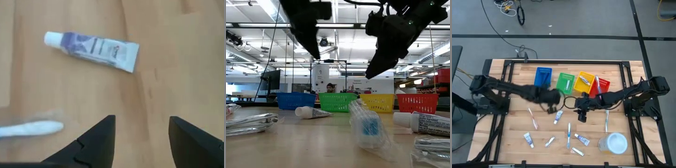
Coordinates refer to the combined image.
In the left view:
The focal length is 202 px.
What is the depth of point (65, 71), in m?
0.223
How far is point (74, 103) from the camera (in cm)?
20.9
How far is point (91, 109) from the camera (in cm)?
20.6
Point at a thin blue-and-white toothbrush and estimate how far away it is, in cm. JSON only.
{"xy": [6, 131], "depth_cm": 19.2}
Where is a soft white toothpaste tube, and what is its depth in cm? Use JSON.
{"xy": [93, 50], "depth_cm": 21.4}
